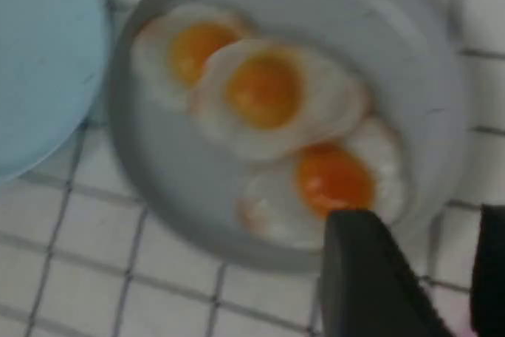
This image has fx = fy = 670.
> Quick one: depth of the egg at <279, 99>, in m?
about 0.342 meters
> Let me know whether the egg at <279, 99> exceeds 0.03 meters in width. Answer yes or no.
yes
